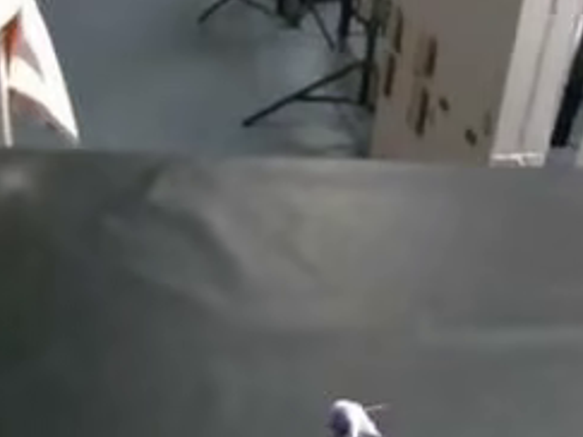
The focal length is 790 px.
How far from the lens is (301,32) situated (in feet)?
11.228

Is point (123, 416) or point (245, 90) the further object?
point (245, 90)

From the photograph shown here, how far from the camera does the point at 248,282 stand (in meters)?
0.454

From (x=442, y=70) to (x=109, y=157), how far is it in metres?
1.195

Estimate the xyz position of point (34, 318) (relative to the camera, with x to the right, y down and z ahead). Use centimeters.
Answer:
(-13.2, 5.2, 41.1)

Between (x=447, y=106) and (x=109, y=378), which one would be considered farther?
(x=447, y=106)

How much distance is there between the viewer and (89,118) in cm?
249.5

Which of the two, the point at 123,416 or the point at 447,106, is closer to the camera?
the point at 123,416

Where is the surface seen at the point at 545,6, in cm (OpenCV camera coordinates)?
(41.9, -34.7, 129.6)

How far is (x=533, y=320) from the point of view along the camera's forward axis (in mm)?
447

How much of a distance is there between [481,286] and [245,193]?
6.69 inches

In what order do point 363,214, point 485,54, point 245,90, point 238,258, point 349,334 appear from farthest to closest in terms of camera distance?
point 245,90 > point 485,54 > point 363,214 > point 238,258 > point 349,334

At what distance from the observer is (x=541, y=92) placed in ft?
4.516

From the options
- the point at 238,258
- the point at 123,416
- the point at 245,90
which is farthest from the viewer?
the point at 245,90

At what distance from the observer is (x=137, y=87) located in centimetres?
274.6

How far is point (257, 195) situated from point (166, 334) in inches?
6.03

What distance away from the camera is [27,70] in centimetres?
112.3

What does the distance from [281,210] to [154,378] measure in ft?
0.576

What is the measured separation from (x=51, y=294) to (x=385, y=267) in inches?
7.60

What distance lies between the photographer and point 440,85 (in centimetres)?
165.8

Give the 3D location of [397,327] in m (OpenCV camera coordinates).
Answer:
(0.059, 0.060, 0.429)

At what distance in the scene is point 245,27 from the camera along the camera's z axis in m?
3.368

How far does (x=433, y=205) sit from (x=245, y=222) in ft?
0.439
